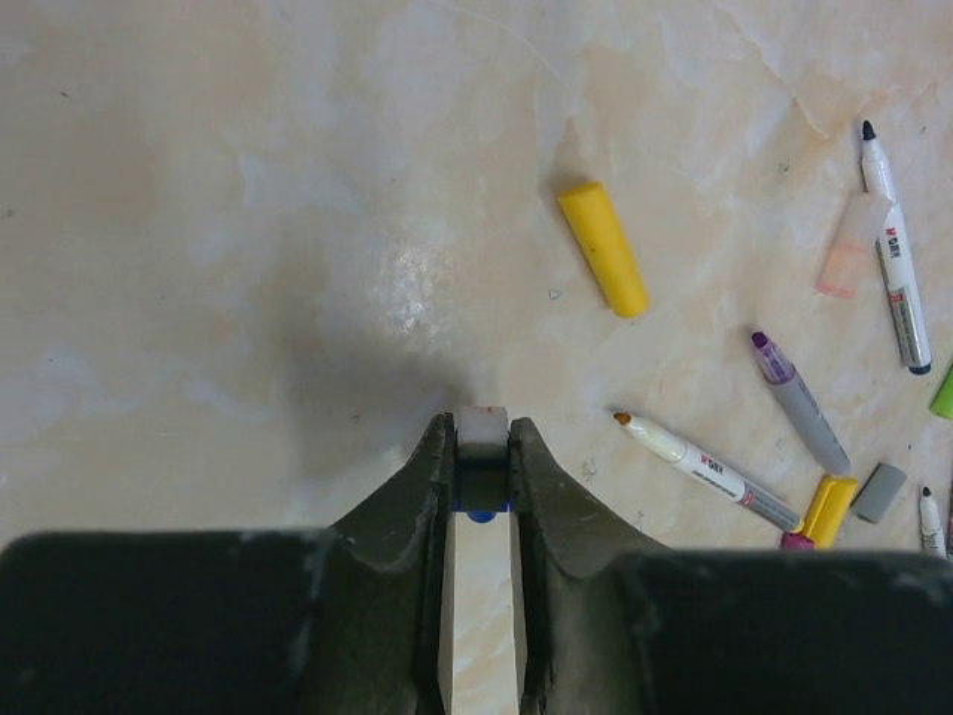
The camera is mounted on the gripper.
What's the camera's distance to the pen @ <895, 256>?
1) 34.6 cm
2) 51.5 cm
3) 23.3 cm
4) 76.5 cm
=> 3
how wide the long yellow cap @ <587, 204> is, in centimetres?
=> 1.2 cm
So which is further, the shorter yellow cap @ <836, 492> or the long yellow cap @ <587, 204>?
1) the shorter yellow cap
2) the long yellow cap
=> 1
